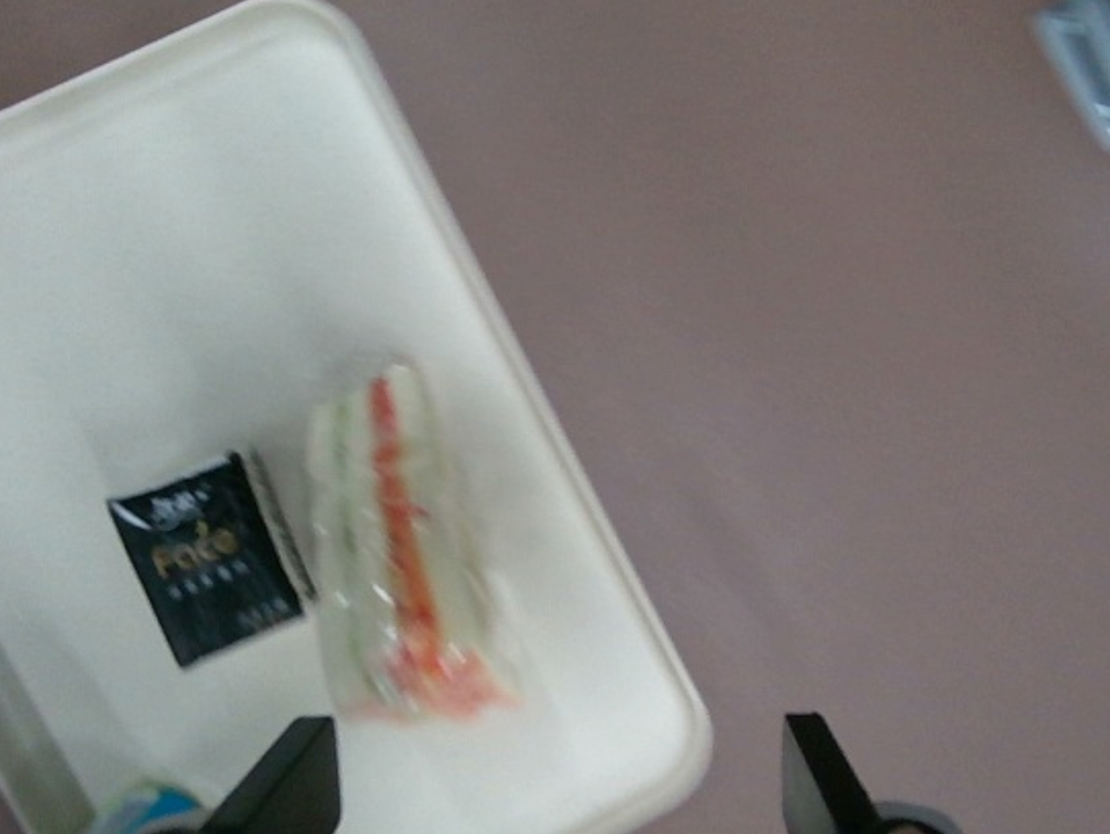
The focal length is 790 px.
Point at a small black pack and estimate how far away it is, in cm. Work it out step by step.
Position in the image: (211, 556)
Edge pixels: (172, 482), (243, 641)
Apparent size = √((243 − 172)² + (641 − 482)²) = 174 px
Real size ≈ 6.8 cm
Depth = focal length × real size / apparent size = 790 × 6.8 / 174 = 30.9 cm
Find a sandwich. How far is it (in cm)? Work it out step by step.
Position in the image: (396, 556)
Edge pixels: (340, 398), (433, 715)
Apparent size = √((433 − 340)² + (715 − 398)²) = 330 px
Real size ≈ 13.2 cm
Depth = focal length × real size / apparent size = 790 × 13.2 / 330 = 31.6 cm
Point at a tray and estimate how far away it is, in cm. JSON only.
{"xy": [140, 269], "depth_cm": 32.9}
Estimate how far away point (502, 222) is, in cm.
34.4
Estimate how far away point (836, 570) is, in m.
0.360
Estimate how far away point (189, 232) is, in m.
0.331
